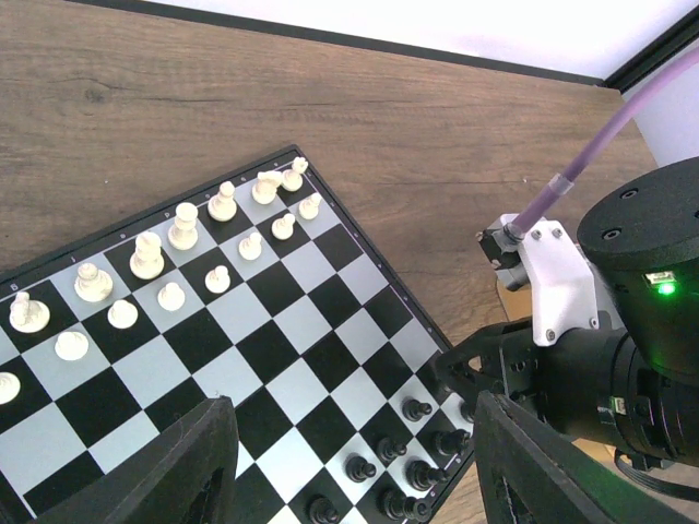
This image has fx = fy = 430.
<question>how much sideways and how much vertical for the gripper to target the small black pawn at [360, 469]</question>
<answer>0.4 cm right and 16.1 cm down</answer>
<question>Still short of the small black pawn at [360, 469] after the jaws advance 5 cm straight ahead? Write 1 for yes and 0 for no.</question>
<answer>1</answer>
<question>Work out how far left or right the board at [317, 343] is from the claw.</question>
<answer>2.7 cm left</answer>
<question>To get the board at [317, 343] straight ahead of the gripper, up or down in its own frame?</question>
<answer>down</answer>
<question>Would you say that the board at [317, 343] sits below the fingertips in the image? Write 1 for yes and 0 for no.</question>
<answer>0</answer>
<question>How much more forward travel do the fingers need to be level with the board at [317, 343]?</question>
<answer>17.9 cm</answer>
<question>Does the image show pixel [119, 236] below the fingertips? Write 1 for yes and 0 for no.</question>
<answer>0</answer>
